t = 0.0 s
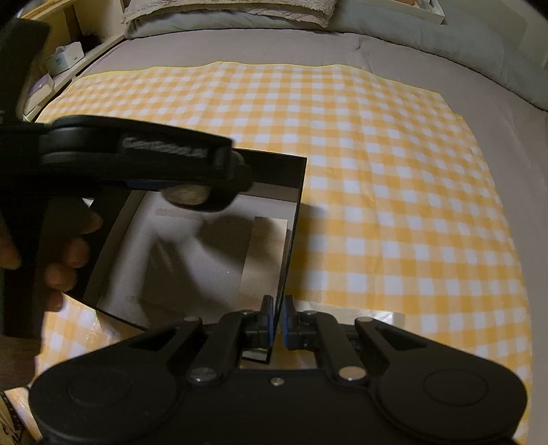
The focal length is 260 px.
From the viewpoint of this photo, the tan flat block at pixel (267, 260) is 9.3 inches away.
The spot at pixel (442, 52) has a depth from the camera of 21.7 inches.
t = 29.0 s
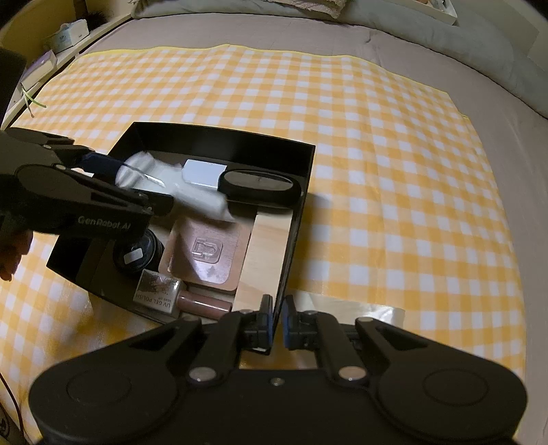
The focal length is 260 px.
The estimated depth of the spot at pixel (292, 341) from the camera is 3.9 inches.
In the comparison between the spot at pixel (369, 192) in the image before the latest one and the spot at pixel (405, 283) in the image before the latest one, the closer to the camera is the spot at pixel (405, 283) in the image before the latest one.
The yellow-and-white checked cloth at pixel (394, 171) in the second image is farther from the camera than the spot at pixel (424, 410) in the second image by 10.3 inches.
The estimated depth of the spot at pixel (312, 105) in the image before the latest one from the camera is 15.1 inches.
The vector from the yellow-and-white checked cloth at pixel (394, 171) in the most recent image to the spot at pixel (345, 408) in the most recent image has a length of 12.4 inches.
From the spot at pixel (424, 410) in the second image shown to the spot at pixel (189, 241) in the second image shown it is 8.9 inches.
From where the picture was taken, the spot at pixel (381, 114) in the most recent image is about 14.0 inches away.
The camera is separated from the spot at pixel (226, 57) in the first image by 19.6 inches.
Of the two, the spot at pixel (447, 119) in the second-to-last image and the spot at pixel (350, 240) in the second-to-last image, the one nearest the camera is the spot at pixel (350, 240) in the second-to-last image.
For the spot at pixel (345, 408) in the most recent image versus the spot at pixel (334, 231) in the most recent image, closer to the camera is the spot at pixel (345, 408) in the most recent image.
